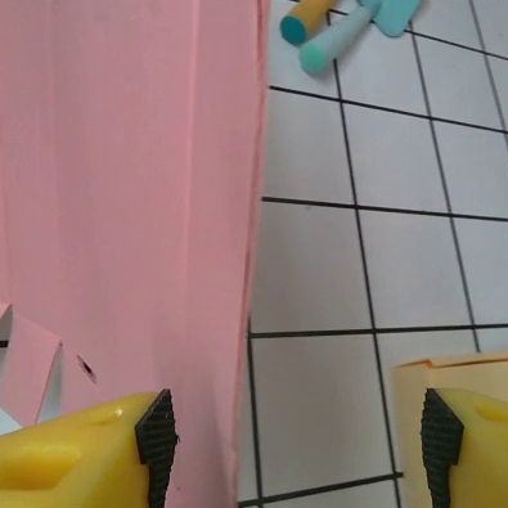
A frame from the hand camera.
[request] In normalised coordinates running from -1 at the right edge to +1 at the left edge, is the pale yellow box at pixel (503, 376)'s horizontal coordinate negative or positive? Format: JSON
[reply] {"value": "negative"}
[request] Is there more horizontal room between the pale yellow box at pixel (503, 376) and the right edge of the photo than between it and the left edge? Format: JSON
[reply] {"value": "no"}
